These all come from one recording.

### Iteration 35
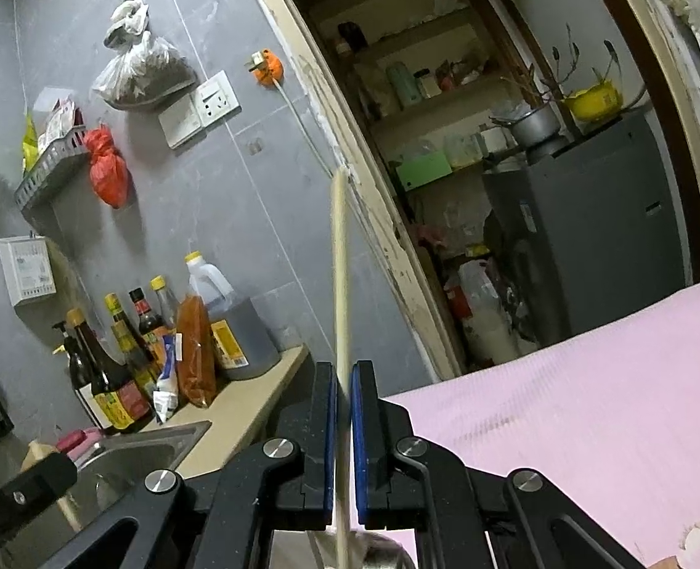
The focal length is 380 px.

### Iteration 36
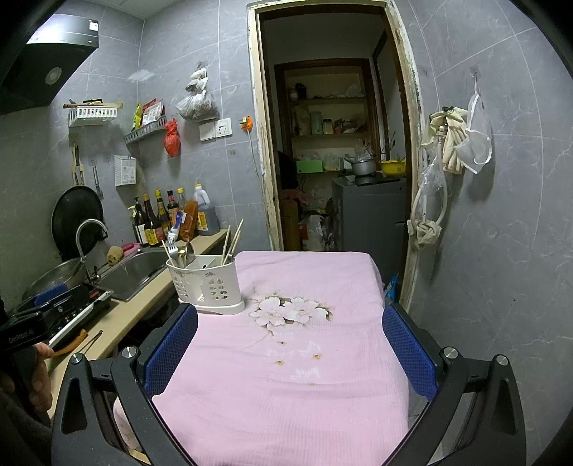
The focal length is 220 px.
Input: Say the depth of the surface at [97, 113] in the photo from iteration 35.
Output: 26.4 in
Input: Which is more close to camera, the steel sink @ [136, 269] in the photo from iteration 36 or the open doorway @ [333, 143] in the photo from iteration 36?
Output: The steel sink
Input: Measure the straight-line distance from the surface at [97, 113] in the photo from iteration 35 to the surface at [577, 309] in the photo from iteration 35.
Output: 53.6 in
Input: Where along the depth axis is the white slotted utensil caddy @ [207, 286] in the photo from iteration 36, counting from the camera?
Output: 18.4 in
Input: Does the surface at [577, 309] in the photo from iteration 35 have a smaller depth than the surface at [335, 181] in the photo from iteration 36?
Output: Yes
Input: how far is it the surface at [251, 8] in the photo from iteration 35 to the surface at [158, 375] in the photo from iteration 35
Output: 30.6 in
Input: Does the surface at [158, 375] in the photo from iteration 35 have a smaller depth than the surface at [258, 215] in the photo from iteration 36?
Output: Yes
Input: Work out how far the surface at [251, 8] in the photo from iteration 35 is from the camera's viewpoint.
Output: 22.1 in
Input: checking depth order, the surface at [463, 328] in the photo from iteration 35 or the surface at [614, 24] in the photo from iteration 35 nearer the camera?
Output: The surface at [614, 24] in the photo from iteration 35
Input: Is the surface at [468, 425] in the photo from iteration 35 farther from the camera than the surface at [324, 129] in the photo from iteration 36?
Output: No
